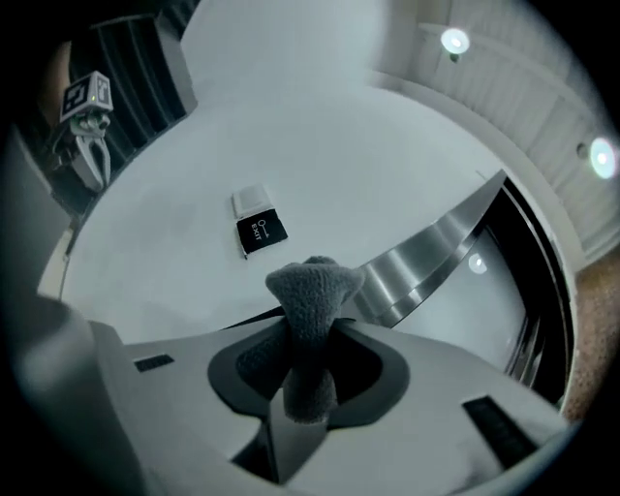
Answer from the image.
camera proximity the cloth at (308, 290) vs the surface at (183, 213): the cloth at (308, 290)
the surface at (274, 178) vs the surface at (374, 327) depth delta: 0.28 meters
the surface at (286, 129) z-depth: 0.51 meters
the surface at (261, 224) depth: 0.28 meters
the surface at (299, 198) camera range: 0.32 meters
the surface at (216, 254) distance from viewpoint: 0.25 meters
